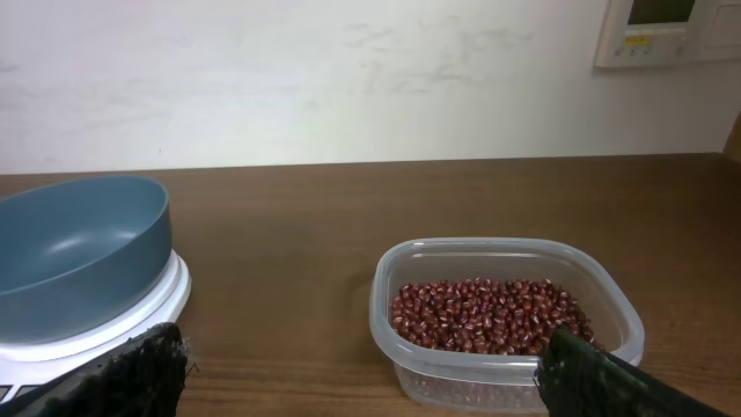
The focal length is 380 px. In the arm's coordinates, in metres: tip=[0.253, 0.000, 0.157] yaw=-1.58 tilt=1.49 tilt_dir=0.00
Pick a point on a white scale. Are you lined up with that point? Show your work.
White scale: at (31, 363)
Where the gripper would land if lowered straight down: below the image
Error right in the image ≈ -0.254 m
Error up in the image ≈ 0.114 m
Image right, in the arm's axes = (cos(yaw), sin(yaw)) = (cos(-1.58), sin(-1.58)) = (-0.009, -1.000)
Image up, in the arm's axes = (-sin(yaw), cos(yaw)) = (1.000, -0.009)
Move = error right × image right + error up × image up = -0.254 × (-0.009, -1.000) + 0.114 × (1.000, -0.009) = (0.116, 0.253) m
Target = tip + move = (0.253, 0.000) + (0.116, 0.253) = (0.369, 0.253) m
Length of the move = √(0.116² + 0.253²) = 0.278 m
Lined up (within 0.02 m)? 0.278 ≥ 0.02, so no
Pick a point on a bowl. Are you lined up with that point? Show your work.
Bowl: at (86, 238)
Where the gripper would land if lowered straight down: below the image
Error right in the image ≈ -0.281 m
Error up in the image ≈ 0.231 m
Image right, in the arm's axes = (cos(yaw), sin(yaw)) = (cos(-1.58), sin(-1.58)) = (-0.009, -1.000)
Image up, in the arm's axes = (-sin(yaw), cos(yaw)) = (1.000, -0.009)
Move = error right × image right + error up × image up = -0.281 × (-0.009, -1.000) + 0.231 × (1.000, -0.009) = (0.234, 0.279) m
Target = tip + move = (0.253, 0.000) + (0.234, 0.279) = (0.487, 0.279) m
Length of the move = √(0.234² + 0.279²) = 0.364 m
Lined up (within 0.02 m)? 0.364 ≥ 0.02, so no
